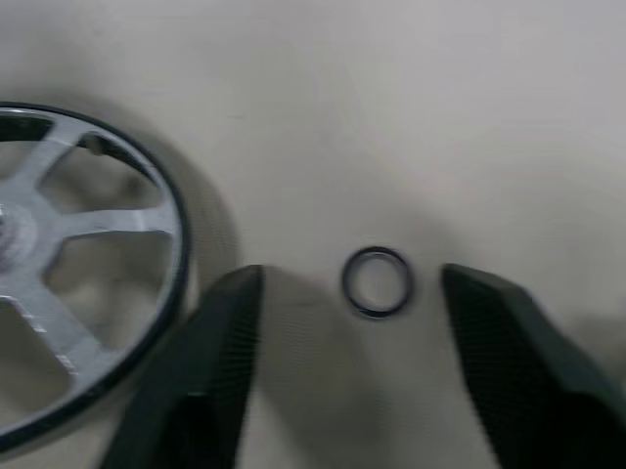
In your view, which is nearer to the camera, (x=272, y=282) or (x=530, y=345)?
(x=530, y=345)

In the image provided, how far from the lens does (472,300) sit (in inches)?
3.36

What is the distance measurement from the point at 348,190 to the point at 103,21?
4.03 inches

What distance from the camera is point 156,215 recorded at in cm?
9.1

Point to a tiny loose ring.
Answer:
(377, 281)

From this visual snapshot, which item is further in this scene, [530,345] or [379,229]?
[379,229]

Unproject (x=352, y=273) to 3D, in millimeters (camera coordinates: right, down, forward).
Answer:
(12, 11, 105)

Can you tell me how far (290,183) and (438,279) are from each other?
0.163 feet

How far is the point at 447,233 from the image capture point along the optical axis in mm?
108

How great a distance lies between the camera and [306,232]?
0.355 feet

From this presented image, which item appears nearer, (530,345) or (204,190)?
(530,345)

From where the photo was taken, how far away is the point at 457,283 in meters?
0.093

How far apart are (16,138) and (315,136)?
0.267 ft

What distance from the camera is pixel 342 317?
101 millimetres

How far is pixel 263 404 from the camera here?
0.094m

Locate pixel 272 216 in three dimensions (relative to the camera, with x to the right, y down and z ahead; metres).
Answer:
(-0.010, -0.005, 0.109)

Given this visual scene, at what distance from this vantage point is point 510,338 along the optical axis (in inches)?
2.79
